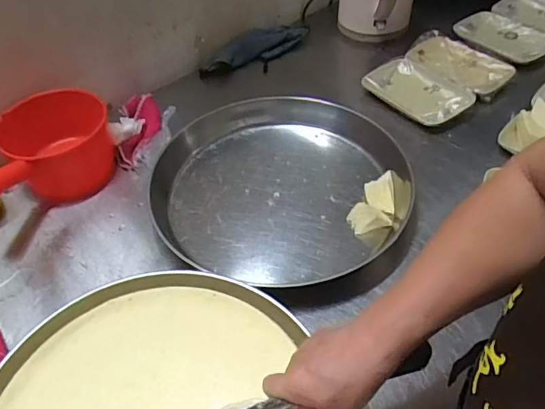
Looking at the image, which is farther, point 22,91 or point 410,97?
point 410,97

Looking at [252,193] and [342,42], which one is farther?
[342,42]

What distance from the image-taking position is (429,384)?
21.02 inches

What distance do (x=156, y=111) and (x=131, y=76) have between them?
9.8cm

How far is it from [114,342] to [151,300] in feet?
0.211

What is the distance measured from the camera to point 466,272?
38.7 cm

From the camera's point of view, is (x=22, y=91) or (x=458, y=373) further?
(x=22, y=91)

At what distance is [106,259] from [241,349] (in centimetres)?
26.4

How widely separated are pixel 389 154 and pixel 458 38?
42.7 centimetres

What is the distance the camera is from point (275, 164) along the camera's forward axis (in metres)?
0.804

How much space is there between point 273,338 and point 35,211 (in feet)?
1.529

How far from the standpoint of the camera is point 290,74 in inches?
41.25

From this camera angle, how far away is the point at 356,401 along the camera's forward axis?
1.343 ft

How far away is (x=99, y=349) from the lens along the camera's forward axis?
0.537m

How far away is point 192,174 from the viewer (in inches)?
31.29

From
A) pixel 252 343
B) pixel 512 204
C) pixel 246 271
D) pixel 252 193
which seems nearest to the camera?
pixel 512 204

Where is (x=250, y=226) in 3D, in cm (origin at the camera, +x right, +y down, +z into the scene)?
(-3.4, 3.3, 71.3)

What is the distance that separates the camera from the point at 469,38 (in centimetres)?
102.8

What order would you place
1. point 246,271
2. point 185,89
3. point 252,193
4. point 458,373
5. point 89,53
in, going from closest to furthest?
point 458,373
point 246,271
point 252,193
point 89,53
point 185,89

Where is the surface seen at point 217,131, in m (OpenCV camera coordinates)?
(-0.100, -0.133, 0.854)

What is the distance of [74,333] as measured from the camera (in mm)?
549

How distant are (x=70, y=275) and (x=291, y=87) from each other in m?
0.630

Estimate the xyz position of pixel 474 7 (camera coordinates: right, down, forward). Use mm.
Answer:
(482, -472, 1153)
